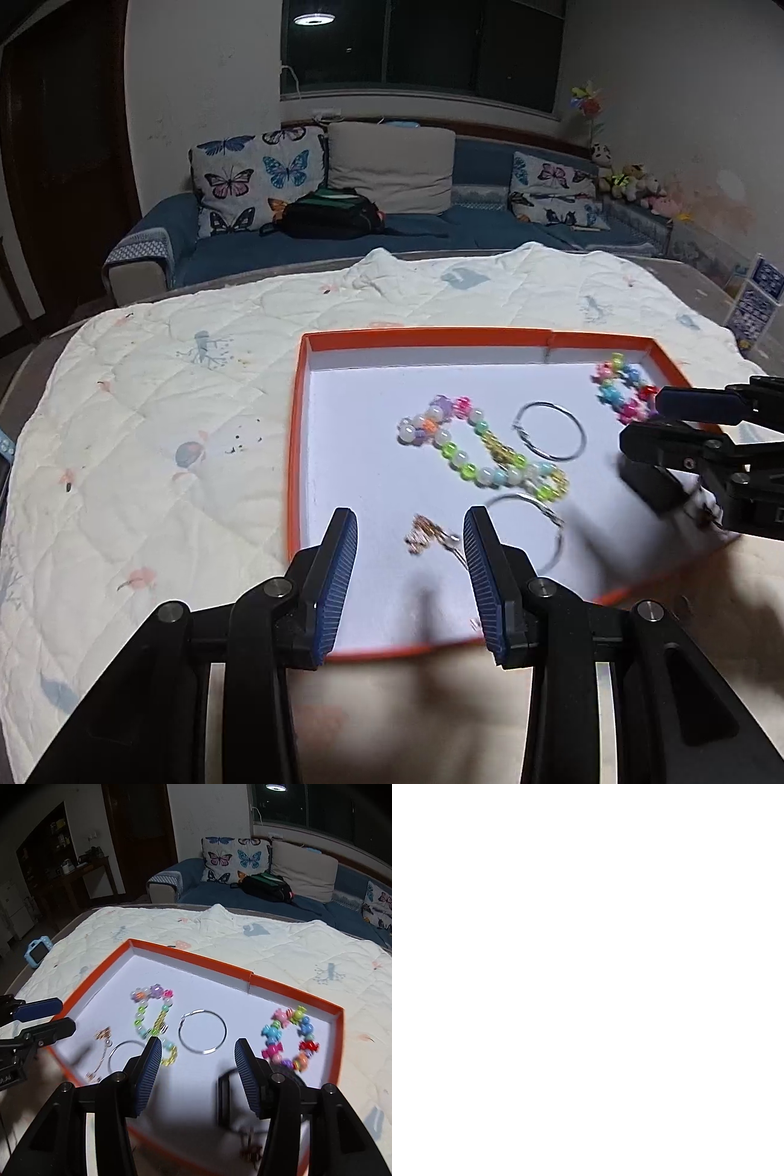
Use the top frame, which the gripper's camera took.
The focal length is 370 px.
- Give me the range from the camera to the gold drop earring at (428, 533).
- Roughly 6.8 inches.
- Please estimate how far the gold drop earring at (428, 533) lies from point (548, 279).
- Approximately 12.8 inches.
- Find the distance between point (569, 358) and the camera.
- Around 10.8 inches.
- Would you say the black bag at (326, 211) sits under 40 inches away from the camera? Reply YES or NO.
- NO.
